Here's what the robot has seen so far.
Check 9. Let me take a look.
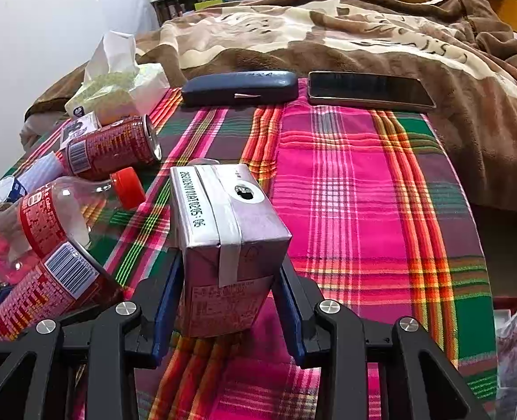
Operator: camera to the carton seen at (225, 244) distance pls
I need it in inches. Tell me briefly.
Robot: Its depth is about 3.4 inches.
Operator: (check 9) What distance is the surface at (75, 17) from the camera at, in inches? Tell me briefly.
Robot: It's 41.9 inches away.
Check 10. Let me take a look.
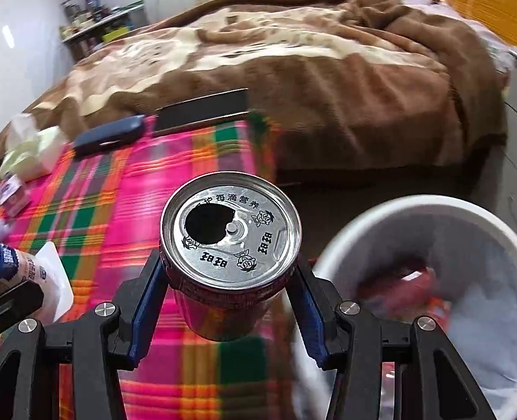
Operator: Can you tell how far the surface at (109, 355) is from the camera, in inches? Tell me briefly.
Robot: It's roughly 2.3 inches from the lens.
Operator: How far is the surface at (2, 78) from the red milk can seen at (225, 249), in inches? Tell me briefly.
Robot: roughly 79.7 inches
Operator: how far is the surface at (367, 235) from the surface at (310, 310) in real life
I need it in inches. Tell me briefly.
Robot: Around 6.6 inches.
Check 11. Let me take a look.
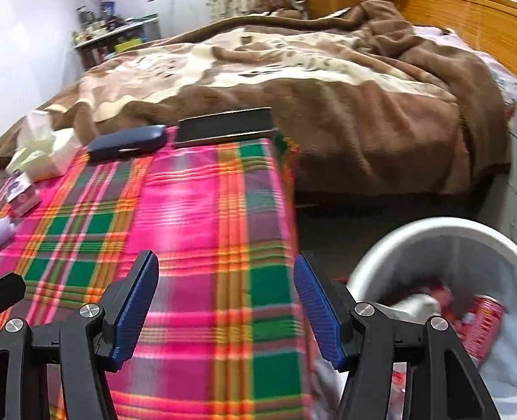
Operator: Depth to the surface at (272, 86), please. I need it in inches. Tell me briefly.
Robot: 23.3 inches, roughly.
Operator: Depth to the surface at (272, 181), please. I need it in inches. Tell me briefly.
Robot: The depth is 12.3 inches.
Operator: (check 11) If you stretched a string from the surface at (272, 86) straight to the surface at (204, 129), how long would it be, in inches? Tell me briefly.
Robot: 10.9 inches
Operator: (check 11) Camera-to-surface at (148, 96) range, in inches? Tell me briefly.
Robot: Somewhere near 28.3 inches.
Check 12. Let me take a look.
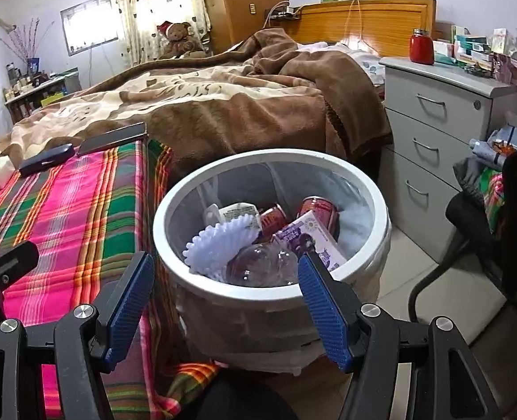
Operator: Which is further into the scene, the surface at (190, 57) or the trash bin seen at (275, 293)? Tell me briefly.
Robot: My answer is the surface at (190, 57).
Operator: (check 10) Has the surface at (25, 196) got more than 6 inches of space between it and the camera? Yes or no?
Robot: Yes.
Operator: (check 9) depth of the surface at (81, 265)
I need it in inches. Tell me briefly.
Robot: It's roughly 4.6 inches from the lens.
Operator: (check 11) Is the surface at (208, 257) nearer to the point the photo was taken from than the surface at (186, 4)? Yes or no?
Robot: Yes.
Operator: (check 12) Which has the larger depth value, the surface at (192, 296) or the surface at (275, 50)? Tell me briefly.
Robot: Looks like the surface at (275, 50).
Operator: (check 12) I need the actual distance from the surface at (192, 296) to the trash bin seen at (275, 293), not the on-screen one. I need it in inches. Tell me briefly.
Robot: About 3.3 inches, straight-line.
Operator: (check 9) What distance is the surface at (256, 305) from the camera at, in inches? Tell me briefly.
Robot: I'd estimate 4.6 inches.
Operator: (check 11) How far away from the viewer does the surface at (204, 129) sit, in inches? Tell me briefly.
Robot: About 15.8 inches from the camera.
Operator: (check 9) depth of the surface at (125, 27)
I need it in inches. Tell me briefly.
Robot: I'd estimate 59.3 inches.
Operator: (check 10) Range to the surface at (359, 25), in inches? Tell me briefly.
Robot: It's about 30.9 inches away.
